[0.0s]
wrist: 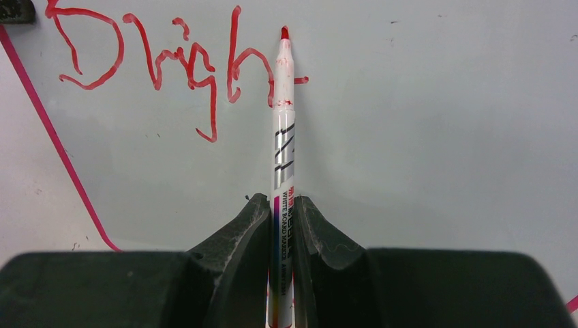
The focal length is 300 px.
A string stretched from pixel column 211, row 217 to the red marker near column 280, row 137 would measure 11.4 cm.
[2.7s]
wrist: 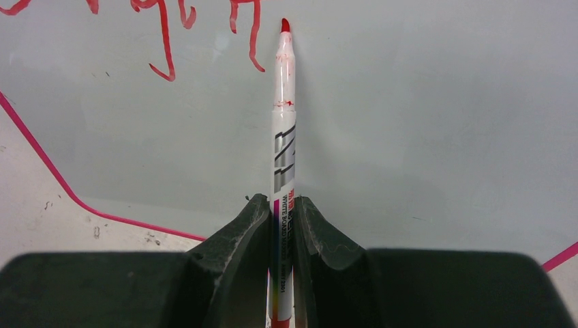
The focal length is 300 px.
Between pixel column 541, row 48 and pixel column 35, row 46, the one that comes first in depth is pixel column 541, row 48.
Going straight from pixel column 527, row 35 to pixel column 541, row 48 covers 0.8 cm.
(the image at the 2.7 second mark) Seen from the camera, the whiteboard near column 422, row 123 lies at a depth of 12.8 cm.
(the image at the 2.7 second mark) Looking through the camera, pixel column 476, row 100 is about 11.6 cm away.
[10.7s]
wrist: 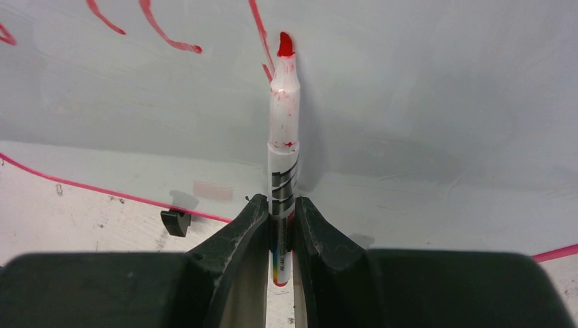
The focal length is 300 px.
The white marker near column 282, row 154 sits 10.1 cm from the camera.
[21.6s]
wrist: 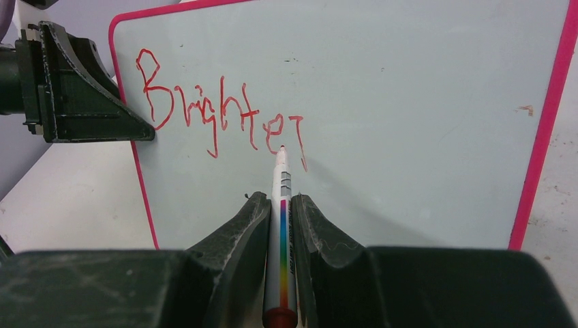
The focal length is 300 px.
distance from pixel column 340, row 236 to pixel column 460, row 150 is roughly 12.2 cm
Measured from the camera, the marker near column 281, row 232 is 11.5 cm away.
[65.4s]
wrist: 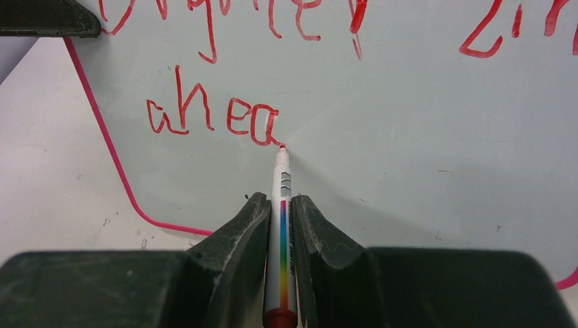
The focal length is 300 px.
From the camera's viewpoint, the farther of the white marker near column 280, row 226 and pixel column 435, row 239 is pixel column 435, row 239.
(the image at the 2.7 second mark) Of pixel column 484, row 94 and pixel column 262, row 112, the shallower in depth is pixel column 484, row 94.
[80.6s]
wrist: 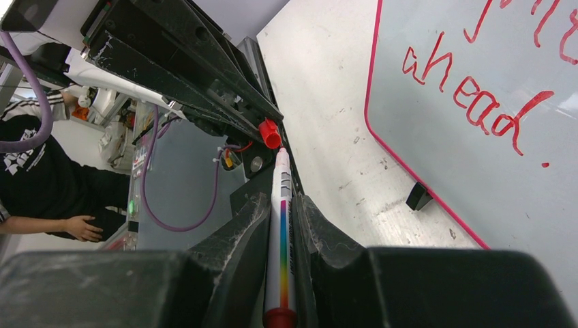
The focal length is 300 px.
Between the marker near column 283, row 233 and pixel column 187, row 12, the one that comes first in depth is the marker near column 283, row 233.
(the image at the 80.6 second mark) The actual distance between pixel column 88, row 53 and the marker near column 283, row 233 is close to 15.8 cm.
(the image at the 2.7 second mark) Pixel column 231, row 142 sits 16.2 cm from the camera.
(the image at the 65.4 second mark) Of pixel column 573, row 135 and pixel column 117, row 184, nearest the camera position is pixel column 573, row 135.
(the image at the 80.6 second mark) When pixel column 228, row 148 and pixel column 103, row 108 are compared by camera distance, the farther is pixel column 103, row 108.
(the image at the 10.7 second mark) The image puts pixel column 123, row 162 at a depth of 16.2 cm.
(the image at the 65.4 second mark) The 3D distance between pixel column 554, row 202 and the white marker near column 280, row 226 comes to 15.1 cm.
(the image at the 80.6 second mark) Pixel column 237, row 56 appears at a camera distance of 23.9 cm.
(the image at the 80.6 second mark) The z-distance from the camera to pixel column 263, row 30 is 69.6 cm.
